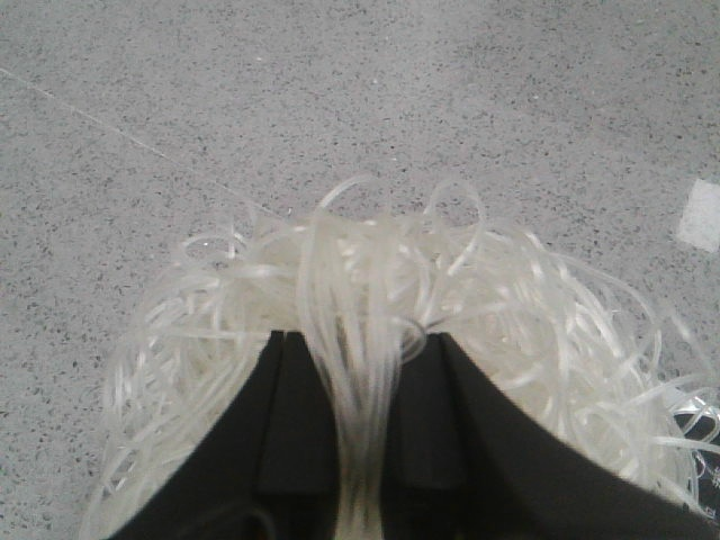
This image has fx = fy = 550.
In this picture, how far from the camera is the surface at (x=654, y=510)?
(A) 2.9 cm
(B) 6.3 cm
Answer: (B)
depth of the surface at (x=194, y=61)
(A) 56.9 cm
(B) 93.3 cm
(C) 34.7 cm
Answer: (C)
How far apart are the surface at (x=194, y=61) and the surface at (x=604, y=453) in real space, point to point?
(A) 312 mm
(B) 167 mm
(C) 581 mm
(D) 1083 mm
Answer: (A)
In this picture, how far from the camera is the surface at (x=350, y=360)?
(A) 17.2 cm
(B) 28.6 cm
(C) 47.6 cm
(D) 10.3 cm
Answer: (D)
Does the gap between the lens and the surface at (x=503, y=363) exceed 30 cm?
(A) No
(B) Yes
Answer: (A)
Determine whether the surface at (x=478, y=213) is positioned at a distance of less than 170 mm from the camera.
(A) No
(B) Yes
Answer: (A)
